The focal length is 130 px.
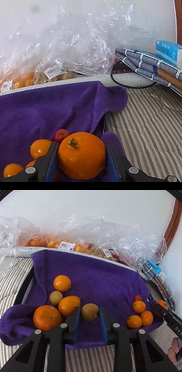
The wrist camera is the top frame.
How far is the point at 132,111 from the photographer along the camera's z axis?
227mm

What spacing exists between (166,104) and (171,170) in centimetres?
14.0

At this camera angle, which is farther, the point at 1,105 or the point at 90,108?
the point at 1,105

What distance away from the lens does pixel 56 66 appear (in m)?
0.347

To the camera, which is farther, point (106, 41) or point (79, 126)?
point (106, 41)

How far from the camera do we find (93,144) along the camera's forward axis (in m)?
0.098

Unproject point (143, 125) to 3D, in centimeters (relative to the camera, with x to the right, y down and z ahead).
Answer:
(8.3, 5.2, 19.4)

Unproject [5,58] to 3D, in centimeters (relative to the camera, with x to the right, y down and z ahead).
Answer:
(-28.7, -12.4, 37.9)

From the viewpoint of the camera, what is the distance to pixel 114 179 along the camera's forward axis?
7.2 cm

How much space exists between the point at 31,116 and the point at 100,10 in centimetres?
25.8

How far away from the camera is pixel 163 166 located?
12.8 cm

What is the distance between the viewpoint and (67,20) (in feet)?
1.074

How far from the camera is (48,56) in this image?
0.348m

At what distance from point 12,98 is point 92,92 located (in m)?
0.186

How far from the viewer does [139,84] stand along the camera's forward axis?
0.276 metres

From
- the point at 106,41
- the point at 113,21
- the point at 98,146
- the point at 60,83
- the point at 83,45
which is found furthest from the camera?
the point at 83,45

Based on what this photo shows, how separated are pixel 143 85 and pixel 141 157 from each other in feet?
0.551

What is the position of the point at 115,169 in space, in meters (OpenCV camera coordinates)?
(0.017, 0.050, 0.075)

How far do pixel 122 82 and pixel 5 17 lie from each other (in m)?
0.426

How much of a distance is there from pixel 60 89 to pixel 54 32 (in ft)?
0.671

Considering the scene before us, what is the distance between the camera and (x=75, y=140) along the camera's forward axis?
3.90 inches

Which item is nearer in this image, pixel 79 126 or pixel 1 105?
pixel 79 126

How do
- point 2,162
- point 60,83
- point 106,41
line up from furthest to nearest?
1. point 60,83
2. point 106,41
3. point 2,162
